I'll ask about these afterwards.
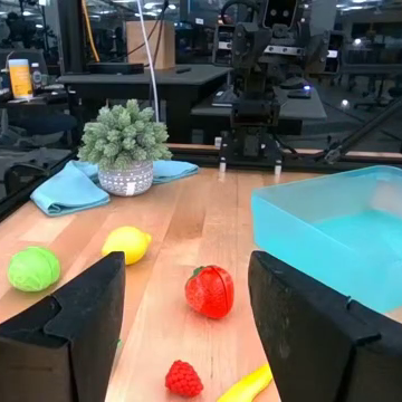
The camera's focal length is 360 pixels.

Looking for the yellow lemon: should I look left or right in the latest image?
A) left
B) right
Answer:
A
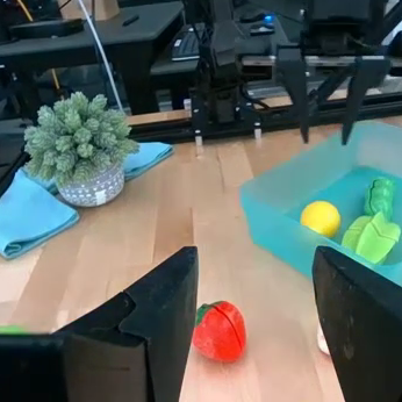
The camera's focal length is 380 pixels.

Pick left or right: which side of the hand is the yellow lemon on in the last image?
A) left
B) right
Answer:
B
